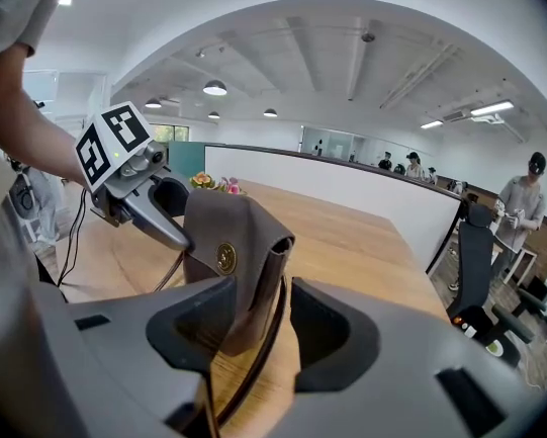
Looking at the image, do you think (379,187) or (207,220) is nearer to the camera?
(207,220)

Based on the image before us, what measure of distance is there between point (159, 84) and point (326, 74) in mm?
5965

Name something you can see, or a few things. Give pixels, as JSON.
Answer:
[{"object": "backpack", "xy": [233, 250]}]

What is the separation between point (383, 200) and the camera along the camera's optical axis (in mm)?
785

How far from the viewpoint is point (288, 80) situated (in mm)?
4190

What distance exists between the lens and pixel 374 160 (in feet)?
18.147

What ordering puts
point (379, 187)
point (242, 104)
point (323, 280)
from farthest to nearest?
point (242, 104) → point (379, 187) → point (323, 280)

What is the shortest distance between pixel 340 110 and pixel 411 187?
6.213 m

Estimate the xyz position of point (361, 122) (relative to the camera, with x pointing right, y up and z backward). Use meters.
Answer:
(3.573, 3.759, -4.934)

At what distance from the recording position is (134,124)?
121 mm

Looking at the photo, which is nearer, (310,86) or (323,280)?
(323,280)

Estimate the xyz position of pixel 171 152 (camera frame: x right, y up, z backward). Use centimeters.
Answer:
(-108.8, 69.2, -133.7)

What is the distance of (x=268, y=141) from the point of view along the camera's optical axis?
20.415 feet

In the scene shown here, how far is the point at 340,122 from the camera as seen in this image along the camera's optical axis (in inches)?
203.61

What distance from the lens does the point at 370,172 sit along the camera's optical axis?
75.4 cm

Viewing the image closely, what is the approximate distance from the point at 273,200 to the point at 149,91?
6.922 m

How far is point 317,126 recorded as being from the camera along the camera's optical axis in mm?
5481

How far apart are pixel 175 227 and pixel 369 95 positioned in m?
7.021
